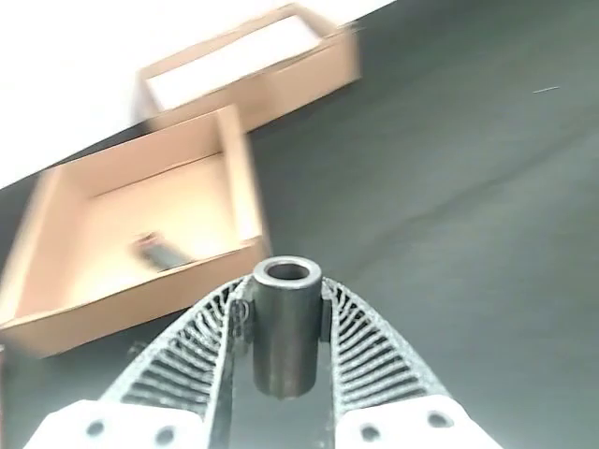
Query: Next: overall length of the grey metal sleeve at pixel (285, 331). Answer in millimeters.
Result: That's around 43 mm.
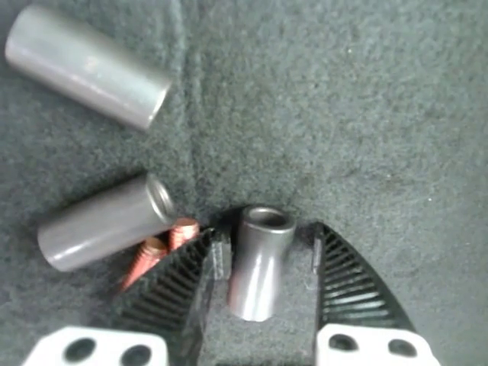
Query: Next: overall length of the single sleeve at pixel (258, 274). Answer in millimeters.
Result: That's around 41 mm.
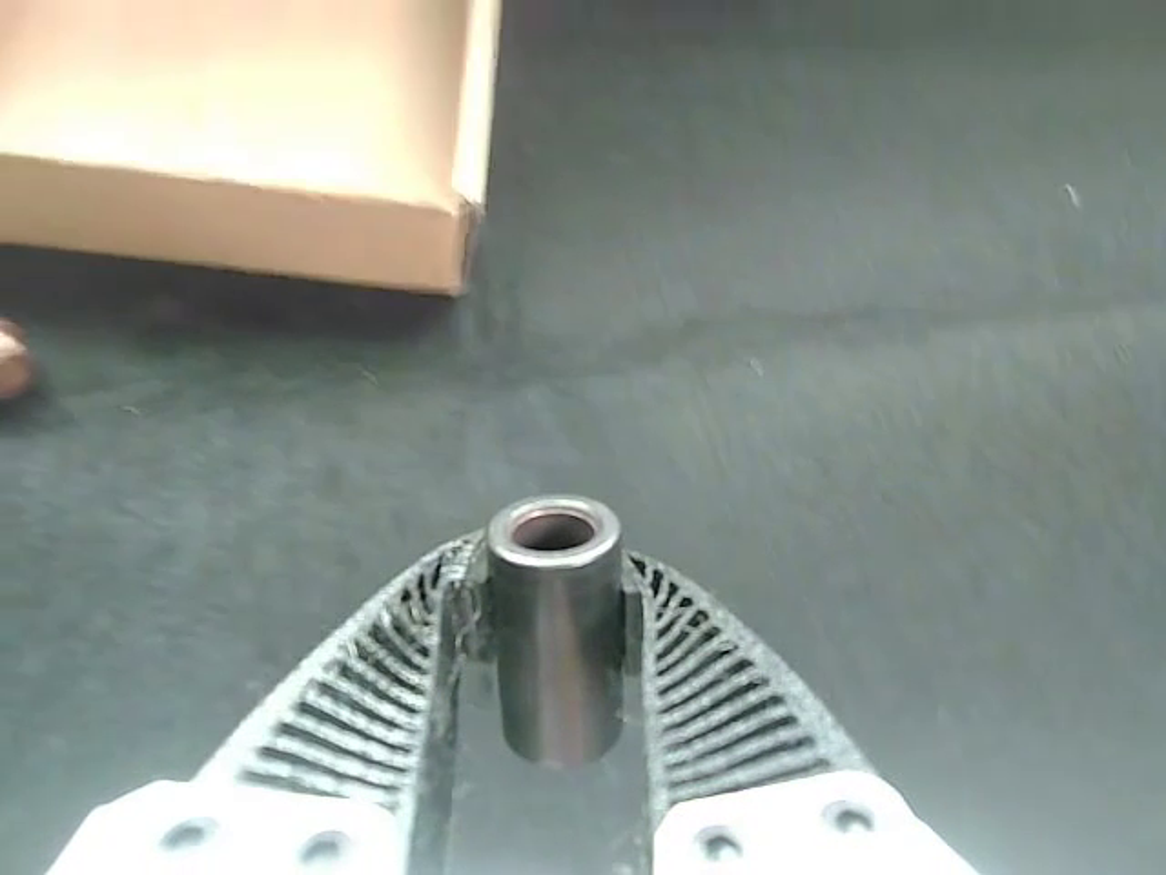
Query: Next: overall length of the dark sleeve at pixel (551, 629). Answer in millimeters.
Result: That's around 42 mm.
